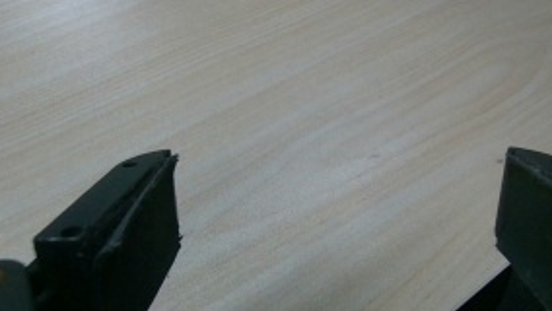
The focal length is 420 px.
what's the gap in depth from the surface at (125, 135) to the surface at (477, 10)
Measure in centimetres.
3.9 cm
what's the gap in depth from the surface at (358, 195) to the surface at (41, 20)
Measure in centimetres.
4.7 cm
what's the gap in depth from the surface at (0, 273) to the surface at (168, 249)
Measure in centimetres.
2.6 cm
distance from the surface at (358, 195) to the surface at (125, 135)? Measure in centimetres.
9.3 cm
